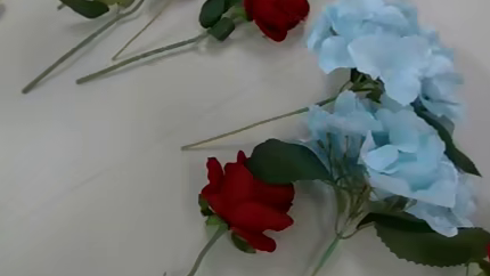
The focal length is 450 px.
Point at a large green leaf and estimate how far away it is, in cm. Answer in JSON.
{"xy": [270, 161], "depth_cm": 37.1}
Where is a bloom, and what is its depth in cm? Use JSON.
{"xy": [248, 207], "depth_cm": 37.0}
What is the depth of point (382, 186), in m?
0.336
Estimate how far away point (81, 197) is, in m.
0.498
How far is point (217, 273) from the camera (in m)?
0.419
